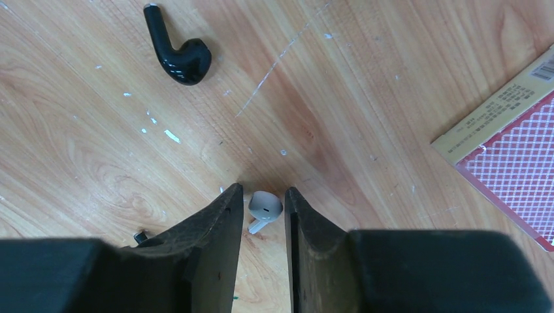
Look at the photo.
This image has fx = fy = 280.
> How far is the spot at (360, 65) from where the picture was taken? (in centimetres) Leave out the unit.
11.7
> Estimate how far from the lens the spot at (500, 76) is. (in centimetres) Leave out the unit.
12.0
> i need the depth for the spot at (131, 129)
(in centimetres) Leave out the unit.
13.2
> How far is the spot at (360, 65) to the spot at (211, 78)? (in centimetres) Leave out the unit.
6.3
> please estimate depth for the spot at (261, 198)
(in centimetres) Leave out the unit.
14.9
